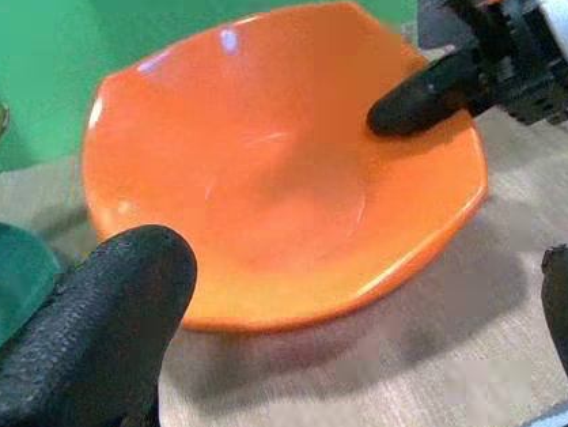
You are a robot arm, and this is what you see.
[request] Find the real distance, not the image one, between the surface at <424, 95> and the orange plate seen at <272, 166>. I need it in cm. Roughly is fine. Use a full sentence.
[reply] The distance of the surface at <424, 95> from the orange plate seen at <272, 166> is about 11 centimeters.
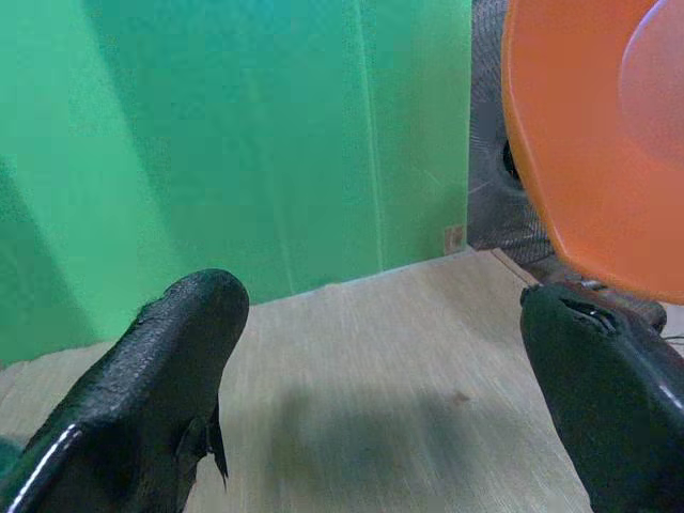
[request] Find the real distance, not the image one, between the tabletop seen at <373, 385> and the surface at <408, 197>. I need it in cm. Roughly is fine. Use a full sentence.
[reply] The distance of the tabletop seen at <373, 385> from the surface at <408, 197> is about 18 centimeters.
